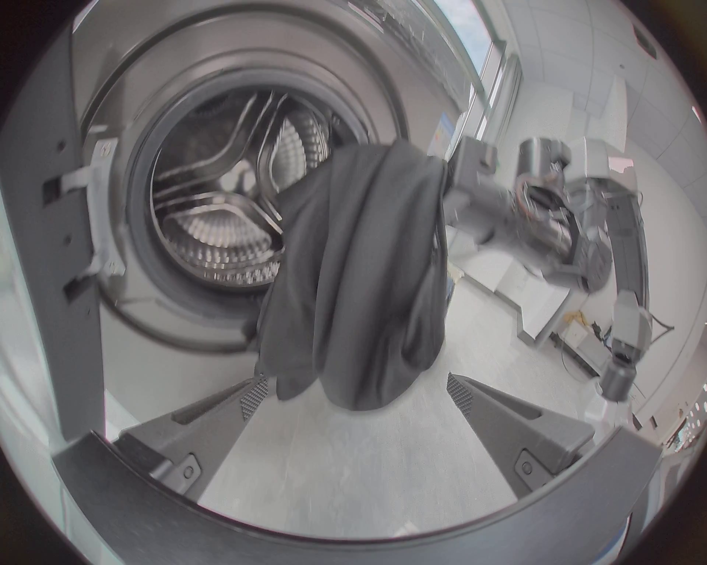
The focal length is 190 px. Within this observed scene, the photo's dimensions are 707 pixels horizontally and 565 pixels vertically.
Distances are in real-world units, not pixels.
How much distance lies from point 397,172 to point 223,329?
29.2 centimetres

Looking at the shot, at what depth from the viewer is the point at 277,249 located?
1.797 ft

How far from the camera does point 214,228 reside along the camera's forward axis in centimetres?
40.7

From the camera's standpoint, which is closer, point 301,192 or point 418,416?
point 301,192

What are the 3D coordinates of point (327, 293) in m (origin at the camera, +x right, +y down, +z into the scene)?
(-0.020, 0.009, 0.143)

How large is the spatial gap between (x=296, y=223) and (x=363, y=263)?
7.3 centimetres

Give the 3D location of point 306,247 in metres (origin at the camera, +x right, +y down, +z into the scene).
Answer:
(-0.040, -0.030, 0.161)

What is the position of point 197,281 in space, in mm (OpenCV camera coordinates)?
(-227, 0, 232)

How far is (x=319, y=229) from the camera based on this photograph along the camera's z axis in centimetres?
15.8

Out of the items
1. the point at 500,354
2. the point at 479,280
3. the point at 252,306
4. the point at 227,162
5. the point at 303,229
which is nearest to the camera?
the point at 303,229

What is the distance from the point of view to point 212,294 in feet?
0.788

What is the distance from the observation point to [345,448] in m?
0.382

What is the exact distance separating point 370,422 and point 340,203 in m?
0.567

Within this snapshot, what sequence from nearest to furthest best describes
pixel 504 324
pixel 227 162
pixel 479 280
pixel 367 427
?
1. pixel 227 162
2. pixel 367 427
3. pixel 504 324
4. pixel 479 280

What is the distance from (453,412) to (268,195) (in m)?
0.915

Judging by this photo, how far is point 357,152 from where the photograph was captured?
0.142 meters

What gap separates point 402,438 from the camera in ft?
1.449

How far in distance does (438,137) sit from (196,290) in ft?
1.516

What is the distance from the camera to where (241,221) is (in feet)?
1.442

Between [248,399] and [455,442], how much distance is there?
2.312 feet

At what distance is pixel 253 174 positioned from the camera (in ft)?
1.251

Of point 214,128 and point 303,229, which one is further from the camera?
point 214,128

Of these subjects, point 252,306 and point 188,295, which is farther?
point 252,306
